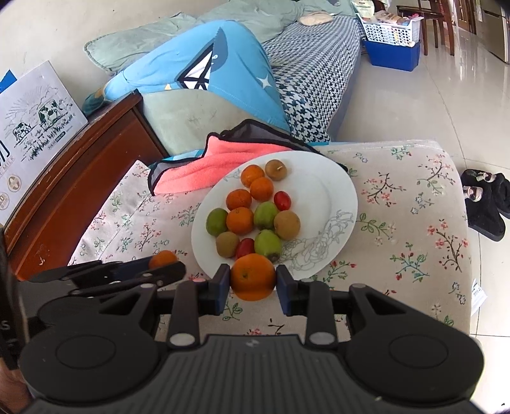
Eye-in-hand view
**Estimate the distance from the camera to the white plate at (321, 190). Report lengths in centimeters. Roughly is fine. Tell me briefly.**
Around 27 cm.

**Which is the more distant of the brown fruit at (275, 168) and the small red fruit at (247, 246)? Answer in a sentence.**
The brown fruit is farther.

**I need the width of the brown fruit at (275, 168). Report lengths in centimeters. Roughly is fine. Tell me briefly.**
Maybe 3 cm.

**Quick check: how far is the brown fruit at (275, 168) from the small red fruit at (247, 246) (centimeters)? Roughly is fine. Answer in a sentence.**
I get 11 cm.

